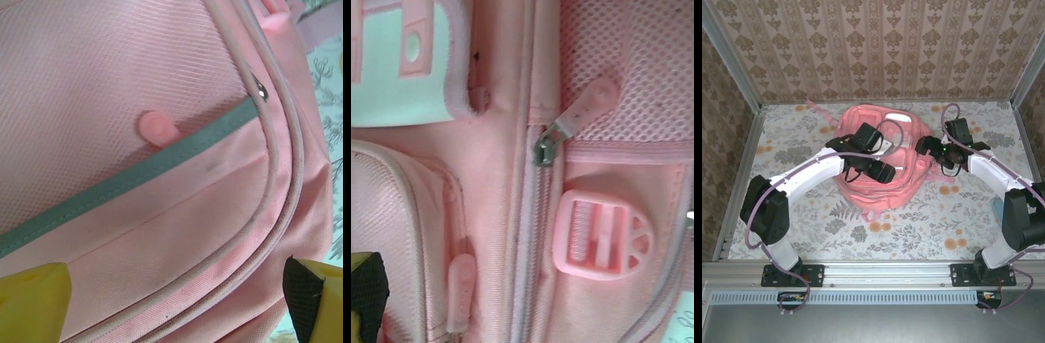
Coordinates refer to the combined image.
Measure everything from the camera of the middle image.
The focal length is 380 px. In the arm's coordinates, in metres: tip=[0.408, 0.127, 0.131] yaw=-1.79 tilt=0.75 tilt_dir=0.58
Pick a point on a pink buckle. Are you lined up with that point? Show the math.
Pink buckle: at (603, 235)
Spot straight below the gripper: (648, 218)
Error right in the picture ≈ -0.016 m
Error up in the picture ≈ -0.007 m
Picture right, in the arm's axes = (cos(yaw), sin(yaw)) = (cos(-1.79), sin(-1.79)) = (-0.217, -0.976)
Picture up, in the arm's axes = (-sin(yaw), cos(yaw)) = (0.976, -0.217)
Move = error right × picture right + error up × picture up = -0.016 × (-0.217, -0.976) + (-0.007) × (0.976, -0.217) = (-0.003, 0.017) m
Target = tip + move = (0.408, 0.127) + (-0.003, 0.017) = (0.405, 0.144) m
Length of the move = √((-0.003)² + 0.017²) = 0.017 m
Lined up (within 0.02 m)? 0.017 < 0.02, so yes
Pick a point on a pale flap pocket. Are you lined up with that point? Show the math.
Pale flap pocket: at (390, 52)
Spot straight below the gripper: (648, 218)
Error right in the picture ≈ -0.107 m
Error up in the picture ≈ 0.077 m
Picture right, in the arm's axes = (cos(yaw), sin(yaw)) = (cos(-1.79), sin(-1.79)) = (-0.217, -0.976)
Picture up, in the arm's axes = (-sin(yaw), cos(yaw)) = (0.976, -0.217)
Move = error right × picture right + error up × picture up = -0.107 × (-0.217, -0.976) + 0.077 × (0.976, -0.217) = (0.098, 0.088) m
Target = tip + move = (0.408, 0.127) + (0.098, 0.088) = (0.506, 0.215) m
Length of the move = √(0.098² + 0.088²) = 0.132 m
Lined up (within 0.02 m)? 0.132 ≥ 0.02, so no
